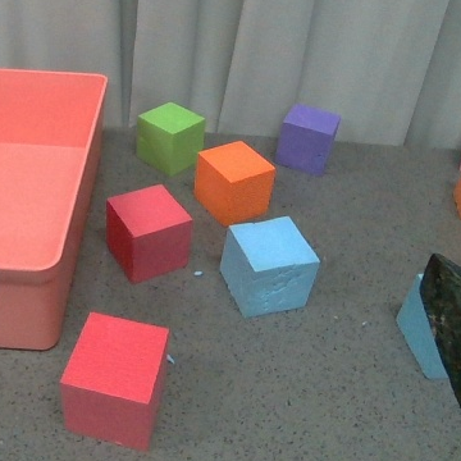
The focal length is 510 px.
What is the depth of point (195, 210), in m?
0.579
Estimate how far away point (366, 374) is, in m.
0.412
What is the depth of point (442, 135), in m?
0.726
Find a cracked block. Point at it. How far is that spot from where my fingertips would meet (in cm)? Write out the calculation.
Where the fingertips would meet: pixel (208, 269), depth ≈ 10.2 cm
Cracked block: pixel (269, 265), depth ≈ 42.4 cm
Ahead = object depth − fingertip depth = 42.4 − 10.2 = 32.2 cm
Right of the fingertips ≈ 8.3 cm
Down from the fingertips ≈ 5.6 cm
Distance = √(ahead² + right² + down²) = √(32.2² + 8.3² + 5.6²) = 33.7 cm
